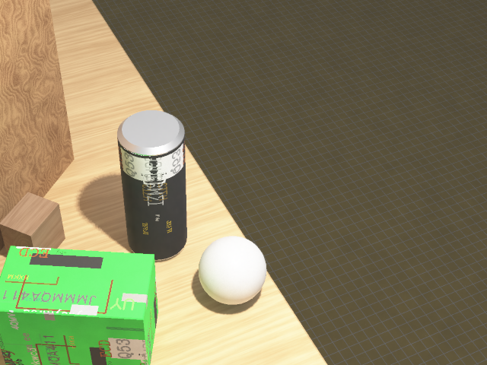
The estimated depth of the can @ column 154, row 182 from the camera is 63.5 centimeters.
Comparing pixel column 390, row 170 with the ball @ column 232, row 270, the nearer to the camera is the ball @ column 232, row 270.
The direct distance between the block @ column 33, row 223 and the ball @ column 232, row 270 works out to 17.4 centimeters.
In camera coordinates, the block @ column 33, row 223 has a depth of 67.2 centimeters.
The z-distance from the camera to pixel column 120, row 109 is 85.3 centimeters.
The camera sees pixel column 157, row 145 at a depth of 61.5 centimeters.
